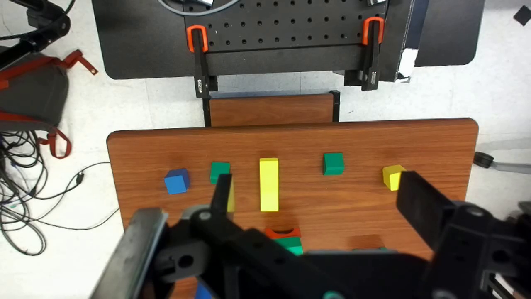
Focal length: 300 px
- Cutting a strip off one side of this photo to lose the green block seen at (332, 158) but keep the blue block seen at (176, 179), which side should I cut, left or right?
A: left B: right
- B: right
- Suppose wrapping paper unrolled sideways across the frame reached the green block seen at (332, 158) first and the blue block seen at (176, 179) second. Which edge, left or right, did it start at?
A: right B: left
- A: right
